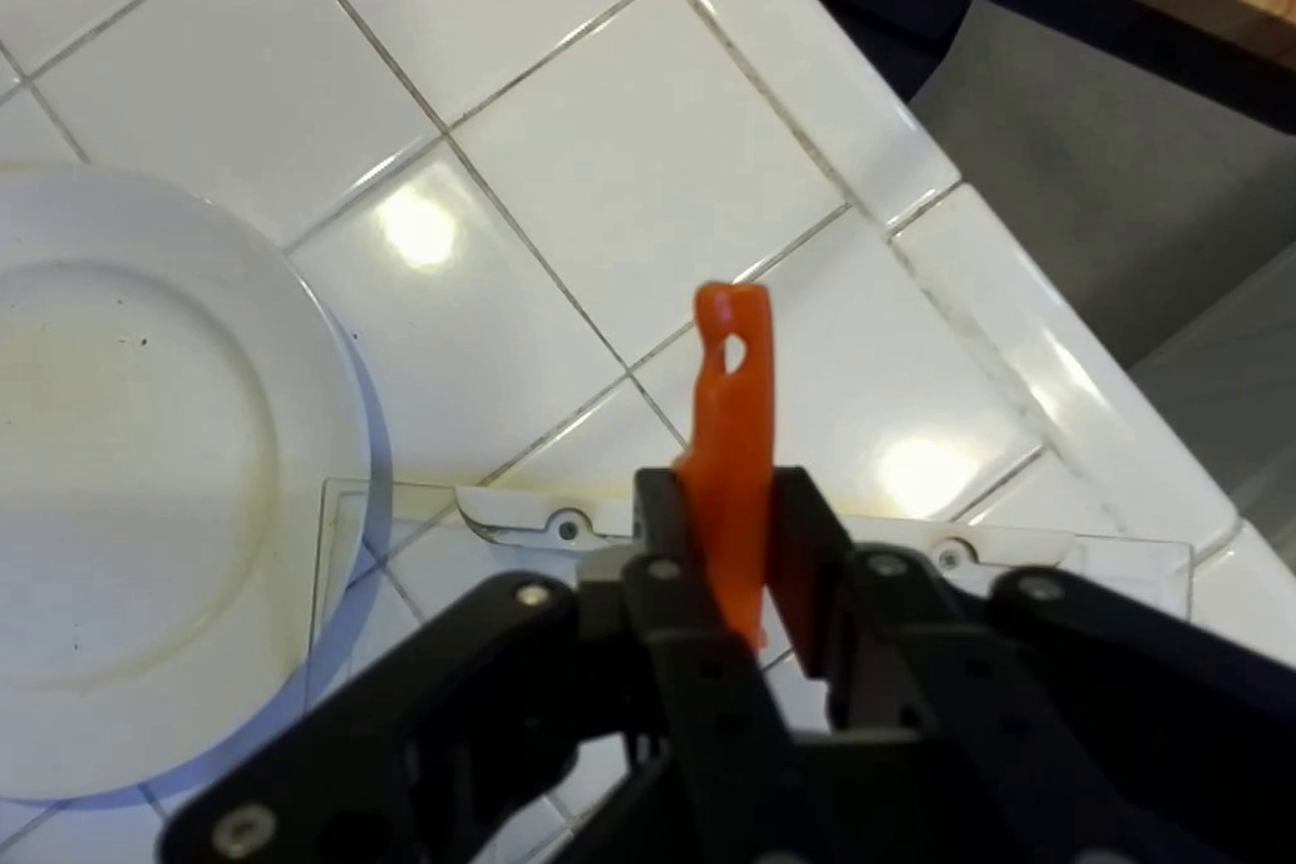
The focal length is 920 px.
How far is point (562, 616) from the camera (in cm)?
11.8
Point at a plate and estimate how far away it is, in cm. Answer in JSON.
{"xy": [59, 423], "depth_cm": 32.2}
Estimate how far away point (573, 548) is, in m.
0.29
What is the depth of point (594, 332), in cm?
33.4
